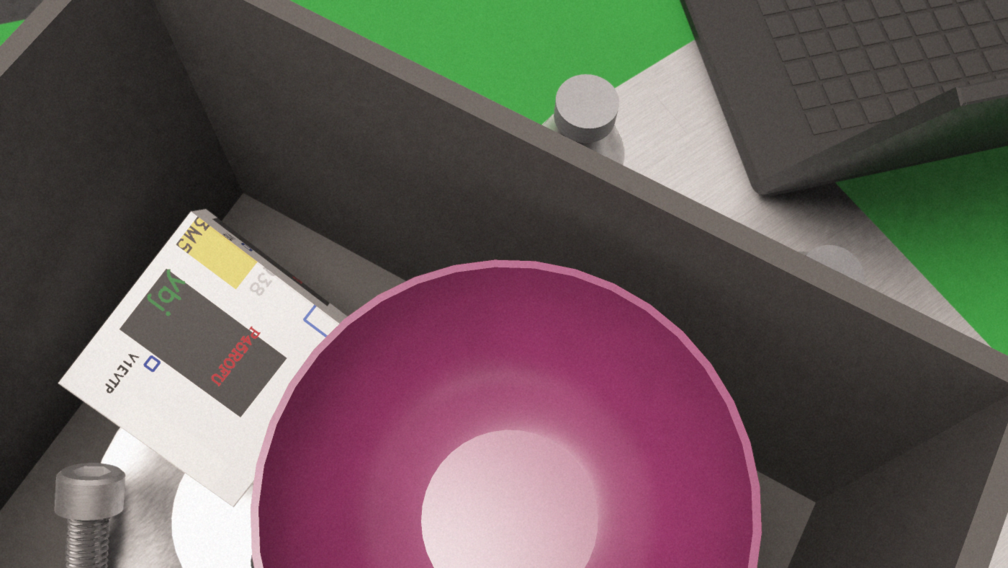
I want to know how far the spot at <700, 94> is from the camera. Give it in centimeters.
63.7
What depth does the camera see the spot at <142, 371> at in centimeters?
45.8
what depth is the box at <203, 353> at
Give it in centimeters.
45.9
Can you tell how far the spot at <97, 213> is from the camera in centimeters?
46.9
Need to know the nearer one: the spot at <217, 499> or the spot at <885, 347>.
spot at <885, 347>
